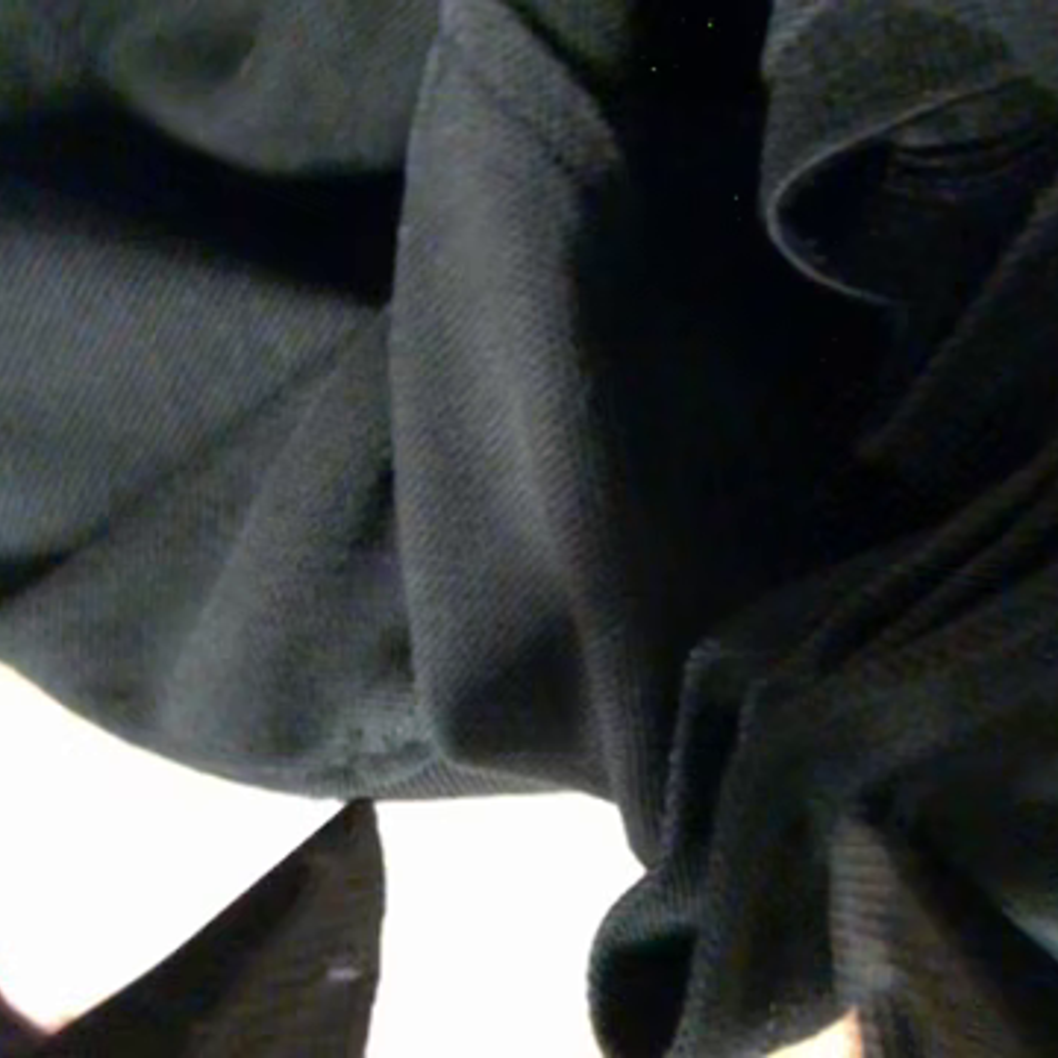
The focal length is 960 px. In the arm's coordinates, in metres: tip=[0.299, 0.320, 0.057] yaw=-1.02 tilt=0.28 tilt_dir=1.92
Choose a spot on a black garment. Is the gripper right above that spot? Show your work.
Black garment: at (812, 424)
Spot straight below the gripper: (615, 874)
Offset right in the picture ≈ 0.014 m
Offset up in the picture ≈ 0.040 m
Picture right, in the arm's axes = (cos(yaw), sin(yaw)) = (cos(-1.02), sin(-1.02)) = (0.523, -0.852)
Picture up, in the arm's axes = (-sin(yaw), cos(yaw)) = (0.852, 0.523)
Move = offset right × picture right + offset up × picture up = 0.014 × (0.523, -0.852) + 0.040 × (0.852, 0.523) = (0.041, 0.009) m
Goal = tip + move = (0.299, 0.320) + (0.041, 0.009) = (0.340, 0.329) m
Distance to move = √(0.041² + 0.009²) = 0.042 m
Lined up (within 0.02 m)? 0.042 ≥ 0.02, so no
